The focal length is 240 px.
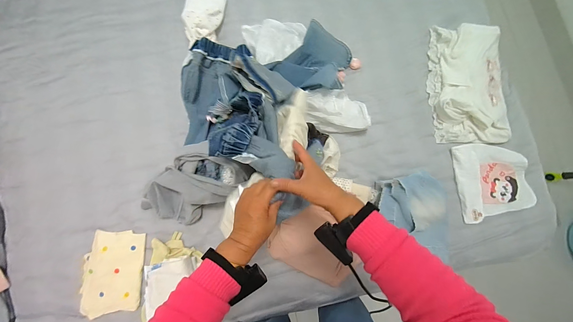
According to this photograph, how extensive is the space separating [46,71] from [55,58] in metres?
0.05

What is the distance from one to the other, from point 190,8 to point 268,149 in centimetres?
60.6

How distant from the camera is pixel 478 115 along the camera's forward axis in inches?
27.89

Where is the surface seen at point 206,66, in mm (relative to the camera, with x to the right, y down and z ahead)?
(-239, -284, 724)

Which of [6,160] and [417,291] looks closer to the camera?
[417,291]

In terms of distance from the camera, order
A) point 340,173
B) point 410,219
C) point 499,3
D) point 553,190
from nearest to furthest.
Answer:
point 410,219 → point 340,173 → point 553,190 → point 499,3

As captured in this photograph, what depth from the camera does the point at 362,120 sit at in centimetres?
68.6

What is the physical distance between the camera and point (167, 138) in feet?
2.46

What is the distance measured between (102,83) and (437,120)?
3.435 feet

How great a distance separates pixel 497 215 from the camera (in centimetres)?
71.2

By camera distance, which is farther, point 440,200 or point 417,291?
point 440,200

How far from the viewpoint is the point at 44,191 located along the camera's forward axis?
27.36 inches

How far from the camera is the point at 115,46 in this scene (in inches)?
30.10

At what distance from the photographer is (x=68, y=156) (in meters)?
0.72

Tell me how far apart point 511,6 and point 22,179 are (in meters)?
2.61

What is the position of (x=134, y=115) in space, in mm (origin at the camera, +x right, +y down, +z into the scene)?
(-474, -141, 753)

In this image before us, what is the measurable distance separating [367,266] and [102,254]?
68.7 centimetres

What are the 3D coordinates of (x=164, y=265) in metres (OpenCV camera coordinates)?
(-0.313, 0.268, 0.620)

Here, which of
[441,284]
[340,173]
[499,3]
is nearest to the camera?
[441,284]

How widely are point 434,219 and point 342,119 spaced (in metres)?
0.36

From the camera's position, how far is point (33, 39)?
0.77 m

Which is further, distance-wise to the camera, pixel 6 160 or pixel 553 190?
pixel 553 190

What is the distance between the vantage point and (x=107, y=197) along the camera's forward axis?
0.71 metres
